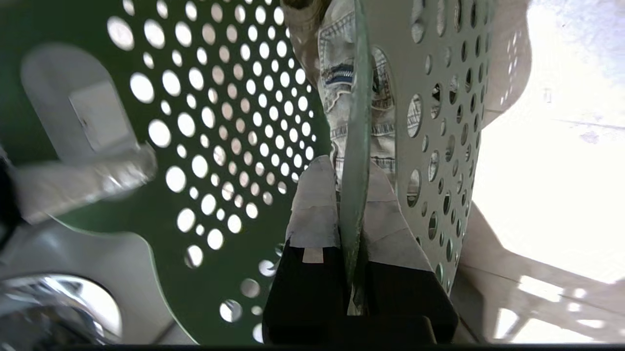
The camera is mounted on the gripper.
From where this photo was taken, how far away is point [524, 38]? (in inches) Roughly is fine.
about 16 inches
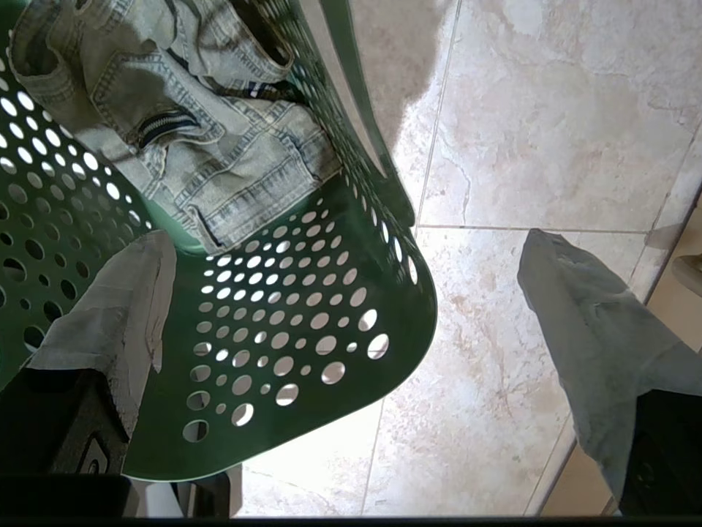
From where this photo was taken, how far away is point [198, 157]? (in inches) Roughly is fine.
about 18 inches
